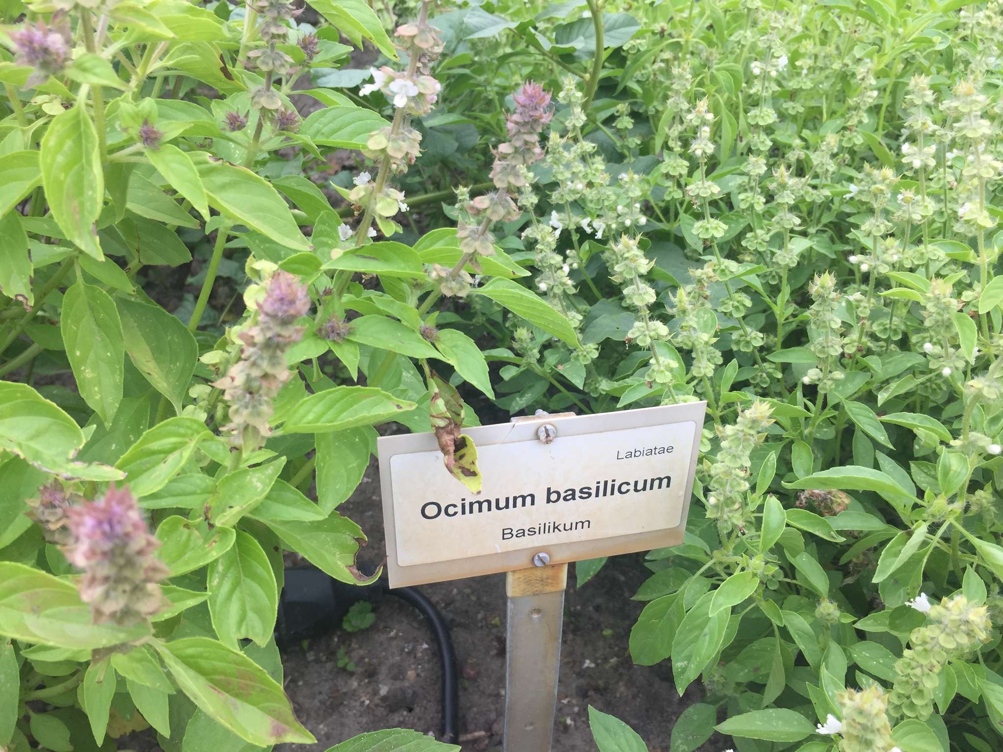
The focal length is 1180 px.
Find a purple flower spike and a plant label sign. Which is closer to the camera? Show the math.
Purple flower spike: at (115, 558), depth ~ 30.7 cm
Plant label sign: at (539, 492), depth ~ 47.0 cm
Depths: 30.7 < 47.0
Closer: purple flower spike
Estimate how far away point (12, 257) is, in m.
0.42
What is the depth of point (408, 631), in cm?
68.4
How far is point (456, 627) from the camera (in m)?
0.68
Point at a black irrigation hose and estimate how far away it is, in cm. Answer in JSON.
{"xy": [443, 656], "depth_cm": 64.6}
